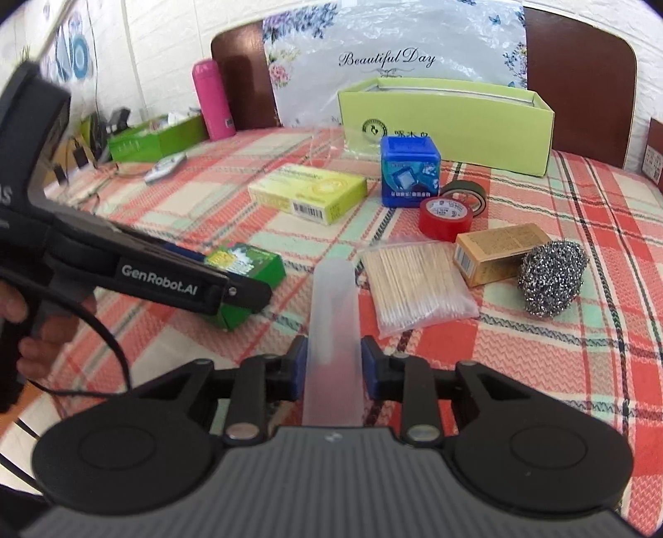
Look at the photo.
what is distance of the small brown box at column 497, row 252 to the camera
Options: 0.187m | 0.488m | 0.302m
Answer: 0.187m
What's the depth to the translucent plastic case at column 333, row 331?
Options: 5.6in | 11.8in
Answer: 5.6in
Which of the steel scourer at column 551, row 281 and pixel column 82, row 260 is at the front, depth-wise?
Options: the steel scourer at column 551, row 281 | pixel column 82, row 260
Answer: pixel column 82, row 260
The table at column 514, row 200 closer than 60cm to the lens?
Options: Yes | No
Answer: Yes
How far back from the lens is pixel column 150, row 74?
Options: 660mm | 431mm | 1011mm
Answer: 660mm
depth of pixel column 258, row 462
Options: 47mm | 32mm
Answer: 47mm
